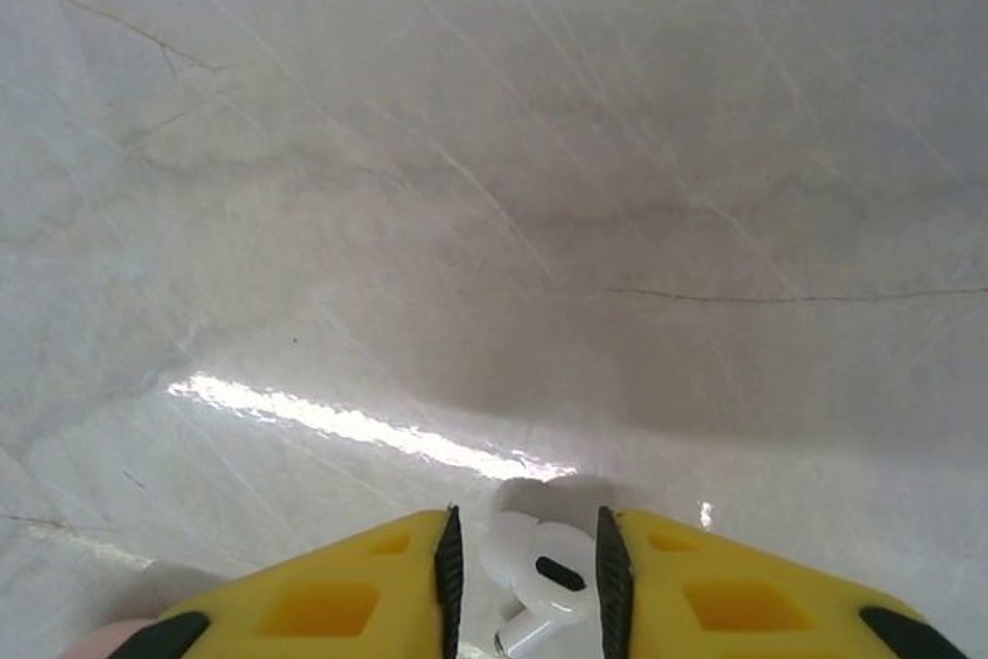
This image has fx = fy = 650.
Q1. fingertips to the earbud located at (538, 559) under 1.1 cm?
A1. nope

